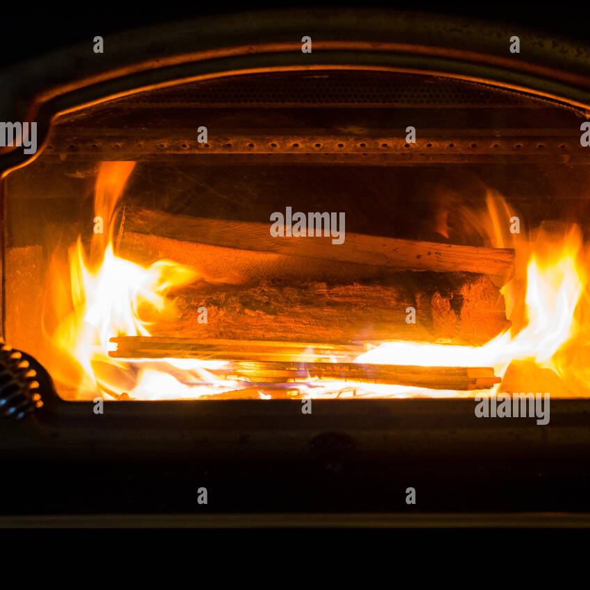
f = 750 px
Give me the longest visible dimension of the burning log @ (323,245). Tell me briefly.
About 363 millimeters.
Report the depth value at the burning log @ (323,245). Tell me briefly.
That's 696 millimeters.
